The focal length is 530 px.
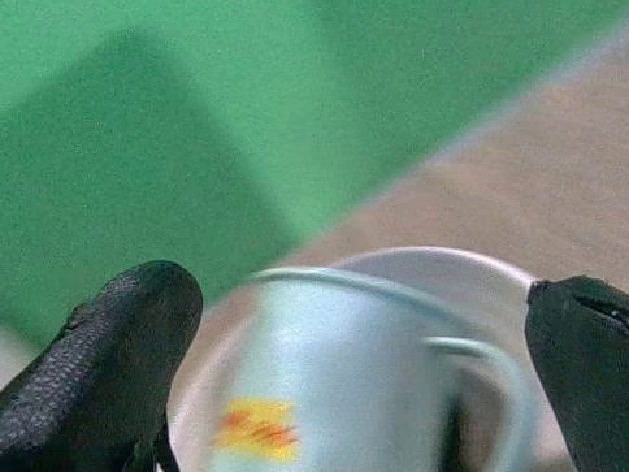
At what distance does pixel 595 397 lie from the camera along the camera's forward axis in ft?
0.262

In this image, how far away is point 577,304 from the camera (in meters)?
0.086

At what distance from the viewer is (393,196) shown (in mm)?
392

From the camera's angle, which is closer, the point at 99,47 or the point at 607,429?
the point at 607,429

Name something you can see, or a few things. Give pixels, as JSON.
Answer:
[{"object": "pale green mug", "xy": [337, 442]}]

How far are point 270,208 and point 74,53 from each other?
0.493ft

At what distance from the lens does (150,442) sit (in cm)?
7.9

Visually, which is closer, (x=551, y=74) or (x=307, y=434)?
(x=307, y=434)

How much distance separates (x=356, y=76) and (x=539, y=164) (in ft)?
0.438

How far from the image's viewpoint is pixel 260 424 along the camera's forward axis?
169 millimetres

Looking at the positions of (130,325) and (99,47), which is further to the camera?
(99,47)

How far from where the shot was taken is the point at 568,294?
9.0 cm

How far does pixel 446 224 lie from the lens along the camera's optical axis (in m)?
0.351

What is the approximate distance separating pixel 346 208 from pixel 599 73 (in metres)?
0.207

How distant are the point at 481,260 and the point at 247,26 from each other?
0.646 ft

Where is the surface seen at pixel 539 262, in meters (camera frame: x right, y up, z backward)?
(0.125, -0.015, -0.294)

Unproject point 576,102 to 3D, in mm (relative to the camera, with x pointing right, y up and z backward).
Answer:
(185, 94, -374)

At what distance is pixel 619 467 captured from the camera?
2.91 inches
